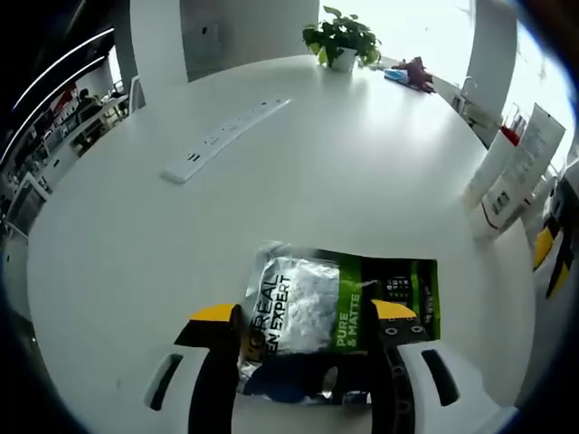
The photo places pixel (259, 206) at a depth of 0.175m.
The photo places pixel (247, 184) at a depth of 0.192m.
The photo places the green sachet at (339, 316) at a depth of 0.110m.
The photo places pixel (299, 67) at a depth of 0.695m.
